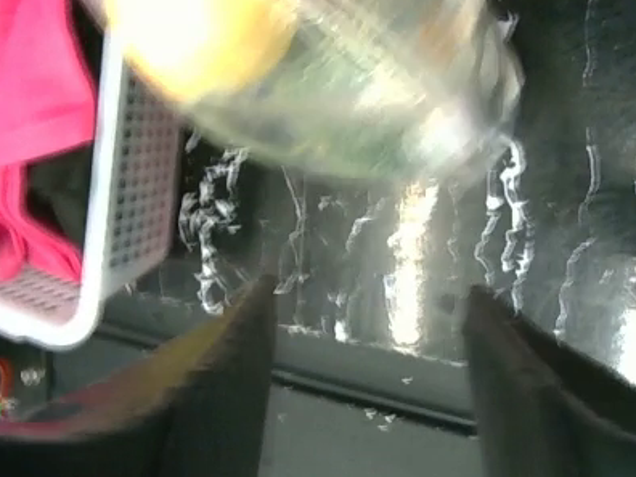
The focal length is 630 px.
Question: Where in the image do you see the bag, and how far from the camera (in cm)?
Answer: column 338, row 76, 22.2 centimeters

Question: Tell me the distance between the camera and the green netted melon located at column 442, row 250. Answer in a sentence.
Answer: I'd need a view that shows the green netted melon, and this one doesn't.

Question: Depth to the point at column 48, row 322, please. Answer in a sentence.
Answer: It's 40.9 centimeters away.

Question: Report the depth value at the point at column 251, row 474. Tell me briefly.
Answer: 11.8 centimeters, roughly.

